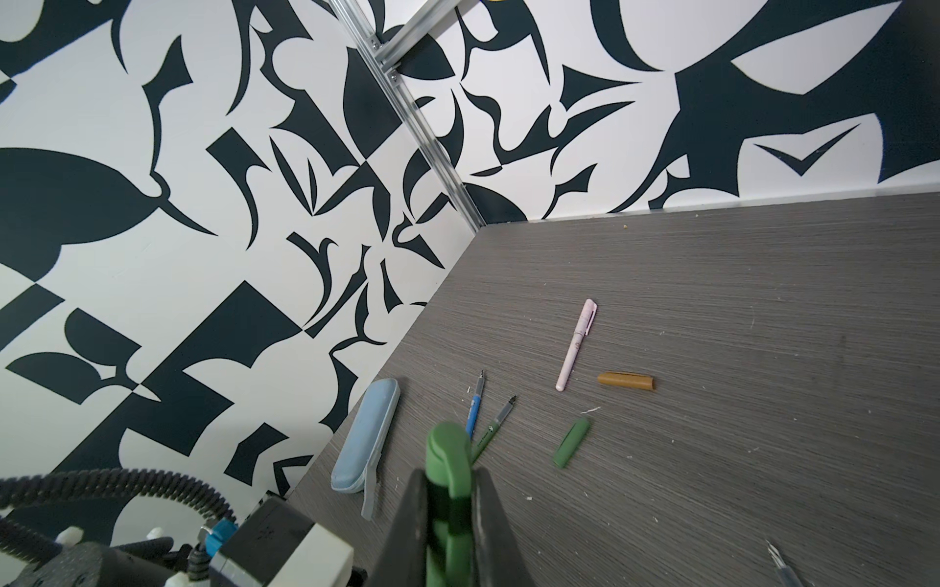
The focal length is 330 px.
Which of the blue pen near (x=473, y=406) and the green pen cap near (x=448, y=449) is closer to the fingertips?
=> green pen cap
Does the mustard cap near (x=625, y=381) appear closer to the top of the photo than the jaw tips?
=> yes
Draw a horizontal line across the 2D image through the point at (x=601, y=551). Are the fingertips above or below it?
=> above
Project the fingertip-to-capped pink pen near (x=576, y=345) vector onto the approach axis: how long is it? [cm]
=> 30.6
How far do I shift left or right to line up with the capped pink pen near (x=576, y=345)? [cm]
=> 17.7 to the right
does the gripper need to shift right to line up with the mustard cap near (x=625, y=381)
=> yes
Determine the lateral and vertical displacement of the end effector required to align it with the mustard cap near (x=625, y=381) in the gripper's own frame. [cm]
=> 20.5 to the right / 16.2 down
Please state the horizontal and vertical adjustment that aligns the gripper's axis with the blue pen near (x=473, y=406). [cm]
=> 4.0 to the right / 25.9 down
